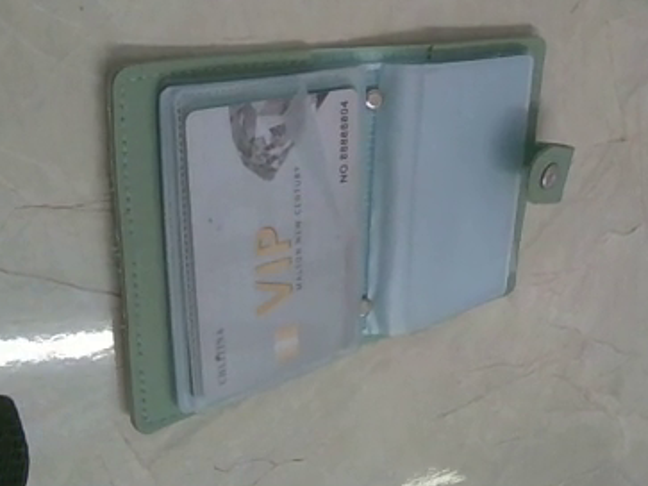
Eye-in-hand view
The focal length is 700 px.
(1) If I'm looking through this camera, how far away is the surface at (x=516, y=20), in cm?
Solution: It's 24.1 centimeters away.
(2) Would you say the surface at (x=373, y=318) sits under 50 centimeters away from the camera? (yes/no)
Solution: yes
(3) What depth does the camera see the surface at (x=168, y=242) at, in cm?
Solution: I'd say 18.5 centimeters.
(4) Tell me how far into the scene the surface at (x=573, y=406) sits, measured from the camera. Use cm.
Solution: The surface at (x=573, y=406) sits about 36.1 centimeters away.
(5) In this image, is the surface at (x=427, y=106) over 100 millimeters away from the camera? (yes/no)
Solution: yes
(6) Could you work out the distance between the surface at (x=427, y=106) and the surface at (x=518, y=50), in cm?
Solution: I'd say 4.8 centimeters.
